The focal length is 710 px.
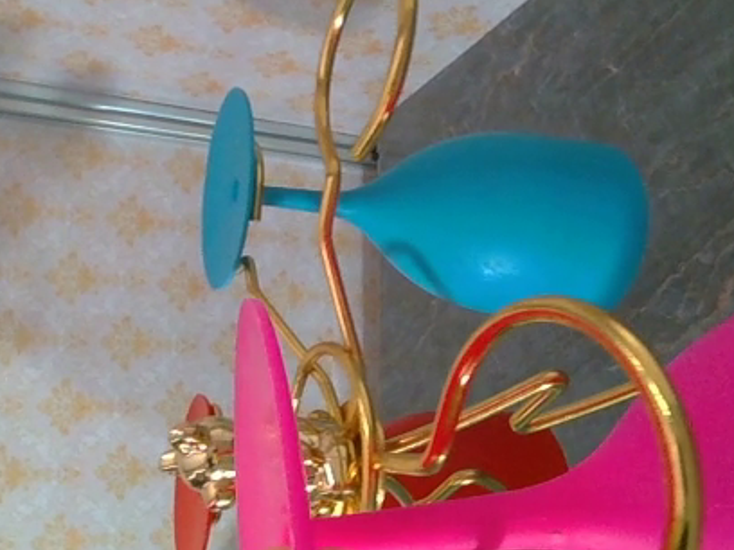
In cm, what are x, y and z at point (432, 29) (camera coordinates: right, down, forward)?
(6.0, -22.7, 67.3)

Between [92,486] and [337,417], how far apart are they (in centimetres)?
63.1

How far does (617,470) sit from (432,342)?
0.602 meters

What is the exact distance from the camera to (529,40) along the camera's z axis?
61.3 centimetres

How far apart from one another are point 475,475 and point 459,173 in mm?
117

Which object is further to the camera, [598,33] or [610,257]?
[598,33]

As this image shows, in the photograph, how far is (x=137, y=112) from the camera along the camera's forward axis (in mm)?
799

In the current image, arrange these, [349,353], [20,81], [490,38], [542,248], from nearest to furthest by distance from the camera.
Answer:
[349,353] → [542,248] → [490,38] → [20,81]

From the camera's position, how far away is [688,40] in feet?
1.529

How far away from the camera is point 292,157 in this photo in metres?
0.893

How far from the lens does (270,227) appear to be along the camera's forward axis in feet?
2.866

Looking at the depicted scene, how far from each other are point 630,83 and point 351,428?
405 mm

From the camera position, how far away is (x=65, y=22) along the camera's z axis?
0.640 m

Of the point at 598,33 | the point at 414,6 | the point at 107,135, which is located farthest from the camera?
the point at 107,135

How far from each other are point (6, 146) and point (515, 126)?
53.8cm

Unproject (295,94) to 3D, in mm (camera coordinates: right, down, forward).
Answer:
(-81, -201, 797)

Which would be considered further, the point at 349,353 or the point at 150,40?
the point at 150,40

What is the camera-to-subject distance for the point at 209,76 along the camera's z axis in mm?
753

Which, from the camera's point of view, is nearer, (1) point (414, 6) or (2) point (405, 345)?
(1) point (414, 6)

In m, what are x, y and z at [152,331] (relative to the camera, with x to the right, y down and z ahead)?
(-0.246, 0.065, 0.787)

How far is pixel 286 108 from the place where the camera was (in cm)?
83.2

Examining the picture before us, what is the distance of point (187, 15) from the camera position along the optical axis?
0.639 metres

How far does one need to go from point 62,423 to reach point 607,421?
550mm
